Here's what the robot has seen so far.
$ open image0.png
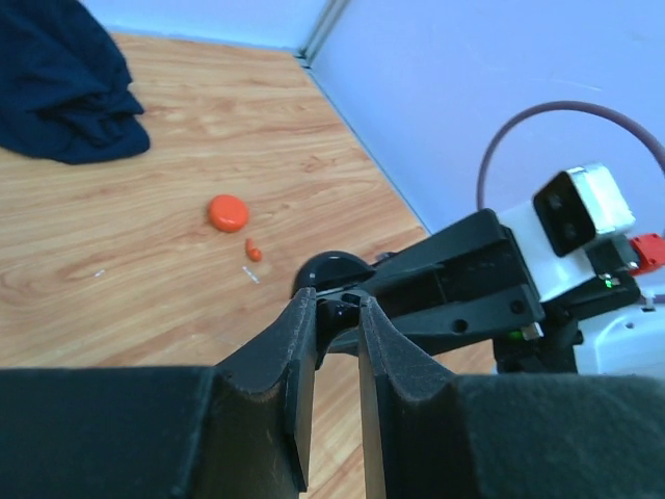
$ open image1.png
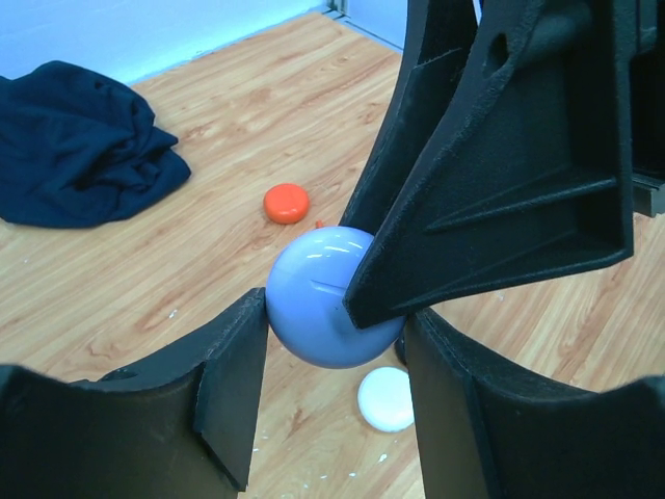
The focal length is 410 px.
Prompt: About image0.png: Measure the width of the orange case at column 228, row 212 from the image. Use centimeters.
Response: Around 4.8 centimeters, I'd say.

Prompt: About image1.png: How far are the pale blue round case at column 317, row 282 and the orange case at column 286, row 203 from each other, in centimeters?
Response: Close to 30.9 centimeters.

